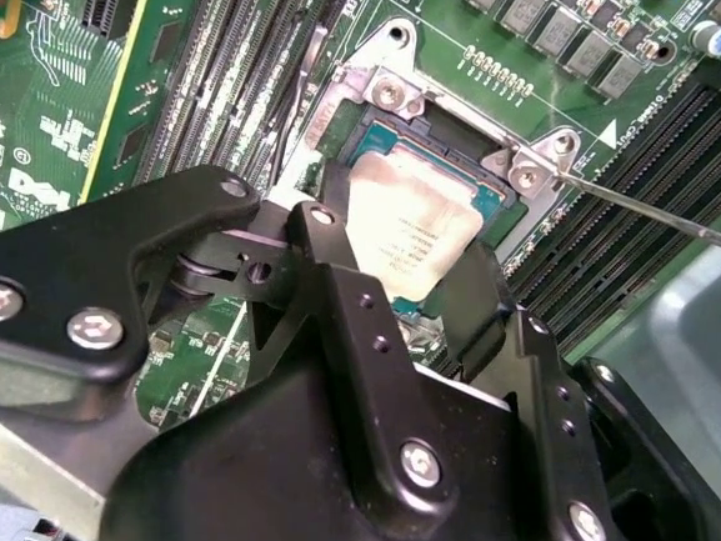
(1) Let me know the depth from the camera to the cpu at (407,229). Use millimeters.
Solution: 150 mm
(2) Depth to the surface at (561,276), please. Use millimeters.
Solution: 164 mm
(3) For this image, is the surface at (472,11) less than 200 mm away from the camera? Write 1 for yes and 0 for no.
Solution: 1
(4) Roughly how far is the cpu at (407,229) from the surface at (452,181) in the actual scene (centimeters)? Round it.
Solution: 2 cm
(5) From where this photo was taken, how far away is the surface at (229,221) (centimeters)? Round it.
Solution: 10 cm
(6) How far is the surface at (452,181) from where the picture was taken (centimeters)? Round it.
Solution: 14 cm
